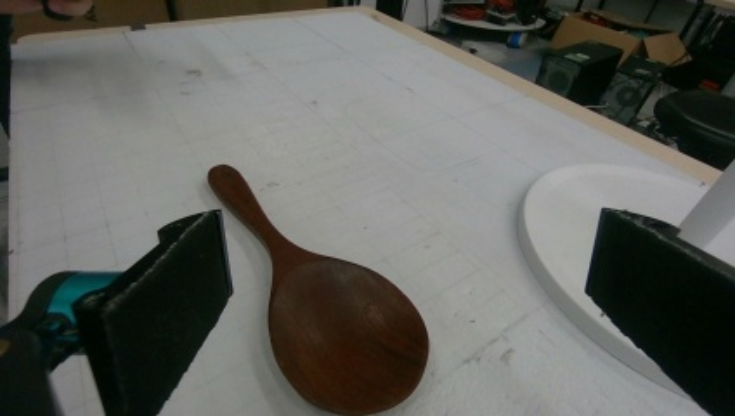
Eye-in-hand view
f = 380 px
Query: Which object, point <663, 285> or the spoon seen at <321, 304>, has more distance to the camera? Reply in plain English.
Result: My answer is the spoon seen at <321, 304>.
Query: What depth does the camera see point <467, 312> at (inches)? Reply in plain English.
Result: Roughly 8.4 inches from the viewpoint.
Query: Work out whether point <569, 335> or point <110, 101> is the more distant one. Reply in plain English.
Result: That would be point <110, 101>.
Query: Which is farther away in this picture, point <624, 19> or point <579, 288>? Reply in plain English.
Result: The more distant is point <624, 19>.
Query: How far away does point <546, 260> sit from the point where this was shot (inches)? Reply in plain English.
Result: Roughly 9.1 inches from the viewpoint.
